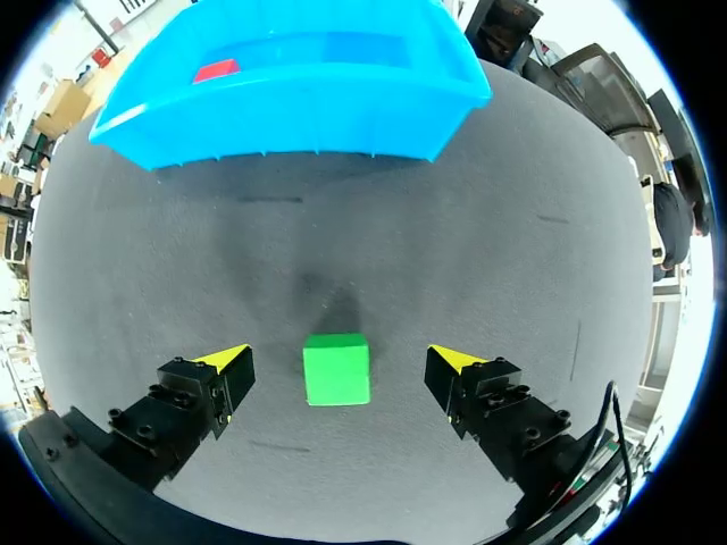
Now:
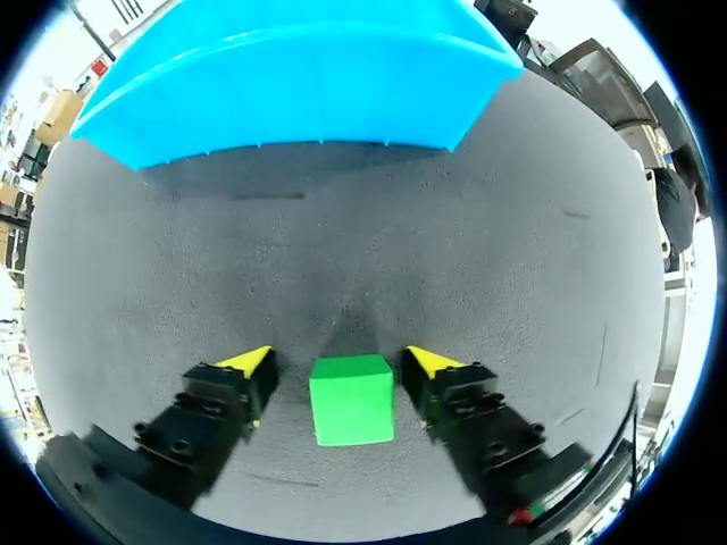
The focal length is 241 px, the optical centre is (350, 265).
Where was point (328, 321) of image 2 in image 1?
[320, 306]
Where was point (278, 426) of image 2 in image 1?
[275, 395]
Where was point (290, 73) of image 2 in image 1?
[291, 97]
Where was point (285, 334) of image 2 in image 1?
[282, 315]
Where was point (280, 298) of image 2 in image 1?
[280, 285]
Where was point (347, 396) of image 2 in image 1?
[332, 364]
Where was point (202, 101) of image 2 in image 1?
[215, 116]
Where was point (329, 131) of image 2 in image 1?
[324, 144]
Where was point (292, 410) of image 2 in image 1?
[288, 381]
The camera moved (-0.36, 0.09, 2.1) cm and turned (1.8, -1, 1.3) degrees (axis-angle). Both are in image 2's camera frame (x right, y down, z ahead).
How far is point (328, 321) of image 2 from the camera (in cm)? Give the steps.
Same point in image 1: (320, 306)
Lens distortion: small
With the camera's turn undone = (320, 306) rotated by (-1.8, 1, -1.3) degrees = (325, 314)
Shift in y = 314 - 321 = -7 px, too small to triangulate
Depth by eye: about 10.0 cm
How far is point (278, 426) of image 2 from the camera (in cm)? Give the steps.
Same point in image 1: (275, 395)
Lens distortion: too large to triangulate
Depth by eye: about 9.3 cm
